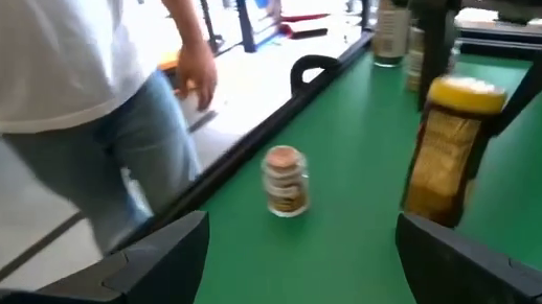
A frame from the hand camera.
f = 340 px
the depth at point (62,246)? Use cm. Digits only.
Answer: 140.3
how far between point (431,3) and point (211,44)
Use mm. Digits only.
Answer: 2905
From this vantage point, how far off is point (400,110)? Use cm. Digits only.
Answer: 44.1
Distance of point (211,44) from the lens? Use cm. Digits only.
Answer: 295.4
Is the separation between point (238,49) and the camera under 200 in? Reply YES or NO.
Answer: YES
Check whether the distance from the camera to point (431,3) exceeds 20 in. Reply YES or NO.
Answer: NO
